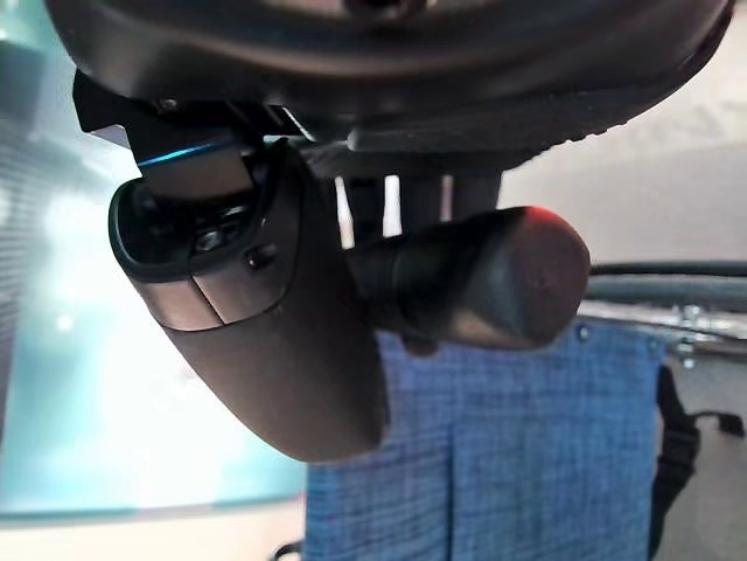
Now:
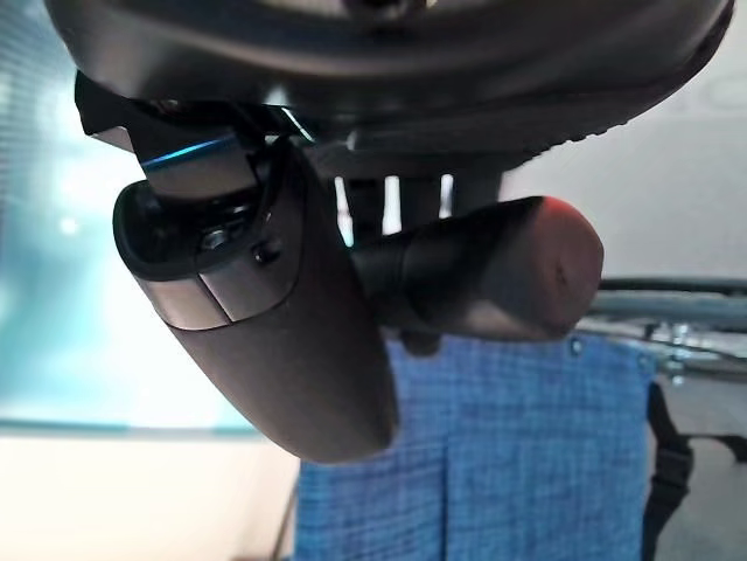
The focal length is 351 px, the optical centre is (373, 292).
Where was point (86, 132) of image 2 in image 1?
on the gripper
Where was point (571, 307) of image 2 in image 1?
on the gripper
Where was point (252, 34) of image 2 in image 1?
on the gripper
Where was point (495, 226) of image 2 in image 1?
on the gripper
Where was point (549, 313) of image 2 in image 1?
on the gripper
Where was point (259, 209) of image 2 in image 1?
on the gripper
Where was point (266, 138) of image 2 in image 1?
on the gripper
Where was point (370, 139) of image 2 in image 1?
on the gripper
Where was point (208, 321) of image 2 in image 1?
on the gripper
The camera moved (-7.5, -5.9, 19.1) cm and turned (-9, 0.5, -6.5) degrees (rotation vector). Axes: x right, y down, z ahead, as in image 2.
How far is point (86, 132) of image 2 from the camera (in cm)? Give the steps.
Same point in image 1: it moves with the camera, so can't triangulate
Depth by eye ≈ 5.7 cm
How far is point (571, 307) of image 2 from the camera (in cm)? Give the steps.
Same point in image 1: it moves with the camera, so can't triangulate
Depth by eye ≈ 8.5 cm
